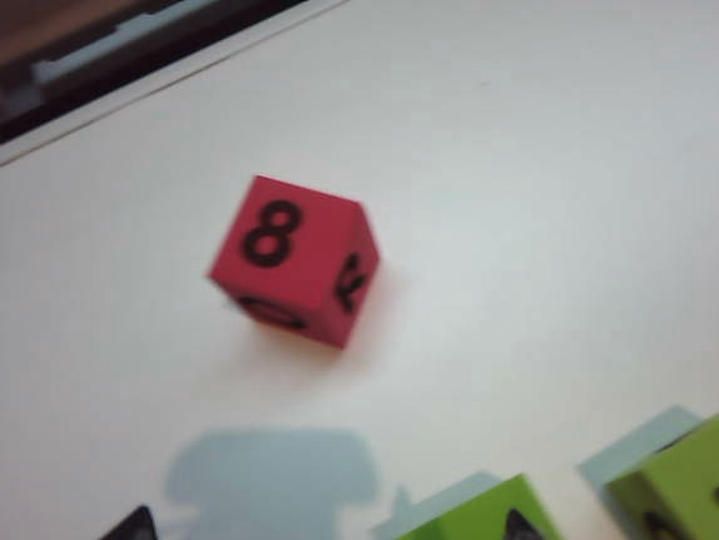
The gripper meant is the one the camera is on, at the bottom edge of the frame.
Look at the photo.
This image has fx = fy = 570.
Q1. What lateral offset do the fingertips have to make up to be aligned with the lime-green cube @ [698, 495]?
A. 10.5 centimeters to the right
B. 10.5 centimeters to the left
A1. A. 10.5 centimeters to the right

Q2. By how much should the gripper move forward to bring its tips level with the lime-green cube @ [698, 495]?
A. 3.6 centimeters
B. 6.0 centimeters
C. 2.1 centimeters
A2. B. 6.0 centimeters

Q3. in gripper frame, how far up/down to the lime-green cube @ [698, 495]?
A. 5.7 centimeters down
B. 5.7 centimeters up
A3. A. 5.7 centimeters down

